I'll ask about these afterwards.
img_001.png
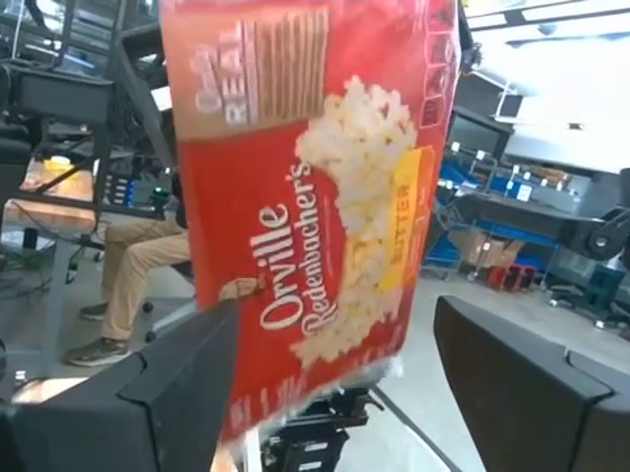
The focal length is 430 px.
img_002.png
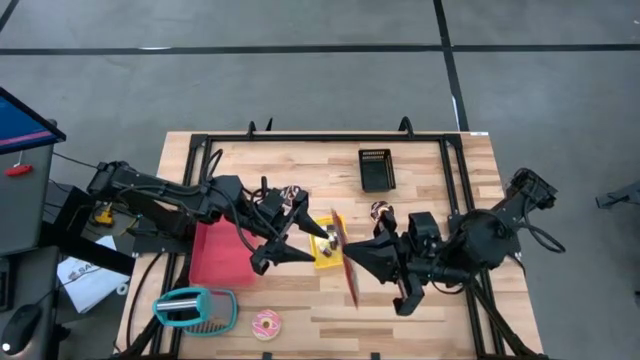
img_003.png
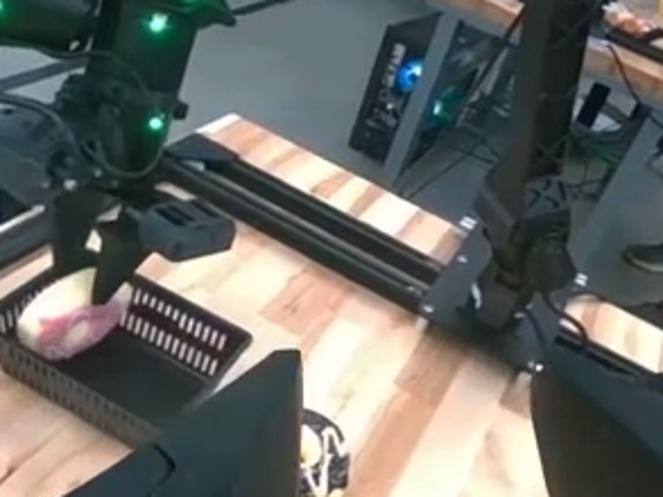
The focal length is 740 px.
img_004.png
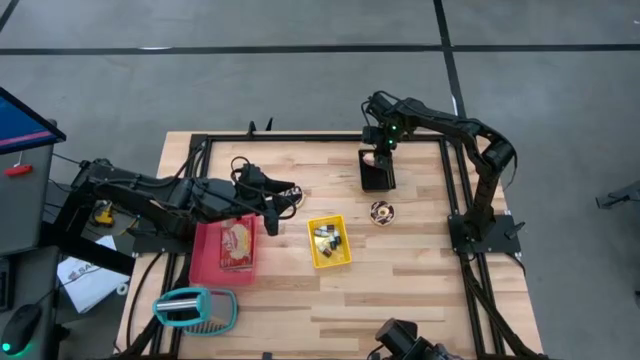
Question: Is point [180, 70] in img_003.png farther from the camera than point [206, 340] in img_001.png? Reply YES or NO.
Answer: YES

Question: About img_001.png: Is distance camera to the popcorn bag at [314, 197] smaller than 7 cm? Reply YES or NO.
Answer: NO

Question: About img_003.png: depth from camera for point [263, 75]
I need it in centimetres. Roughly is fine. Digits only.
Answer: 330

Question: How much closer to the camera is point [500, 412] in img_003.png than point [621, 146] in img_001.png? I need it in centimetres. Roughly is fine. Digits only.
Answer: 440

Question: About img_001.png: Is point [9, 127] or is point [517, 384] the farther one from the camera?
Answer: point [9, 127]

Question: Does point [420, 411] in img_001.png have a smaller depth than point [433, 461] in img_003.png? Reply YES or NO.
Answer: NO

